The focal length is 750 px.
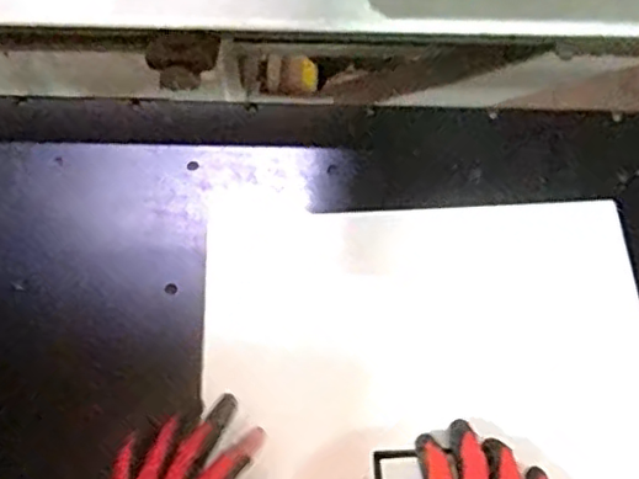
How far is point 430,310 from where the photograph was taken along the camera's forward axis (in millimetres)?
656

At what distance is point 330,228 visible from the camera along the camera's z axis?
705 millimetres

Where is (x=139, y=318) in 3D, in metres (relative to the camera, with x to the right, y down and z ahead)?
(-0.164, 0.074, 0.675)

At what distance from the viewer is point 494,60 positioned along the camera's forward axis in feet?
3.878

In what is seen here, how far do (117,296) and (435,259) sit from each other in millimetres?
292

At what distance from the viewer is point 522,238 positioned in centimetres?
68.1

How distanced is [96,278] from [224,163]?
168 mm

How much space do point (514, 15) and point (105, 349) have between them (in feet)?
1.593

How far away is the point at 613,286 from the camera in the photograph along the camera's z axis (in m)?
0.657

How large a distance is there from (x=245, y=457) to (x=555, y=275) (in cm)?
32.1

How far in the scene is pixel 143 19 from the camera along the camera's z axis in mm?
722

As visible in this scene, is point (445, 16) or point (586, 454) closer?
point (586, 454)

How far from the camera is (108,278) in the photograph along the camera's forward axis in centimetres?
69.2

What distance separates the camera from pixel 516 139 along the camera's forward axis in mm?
774

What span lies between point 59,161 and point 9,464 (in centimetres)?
30.6

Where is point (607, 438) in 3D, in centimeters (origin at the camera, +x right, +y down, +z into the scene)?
(23.3, 16.3, 59.5)

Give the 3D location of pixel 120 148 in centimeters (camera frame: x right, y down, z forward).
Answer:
(-20.4, -9.0, 77.3)

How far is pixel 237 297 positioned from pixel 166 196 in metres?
0.140

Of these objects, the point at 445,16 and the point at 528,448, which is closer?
the point at 528,448

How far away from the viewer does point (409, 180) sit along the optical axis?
727 mm
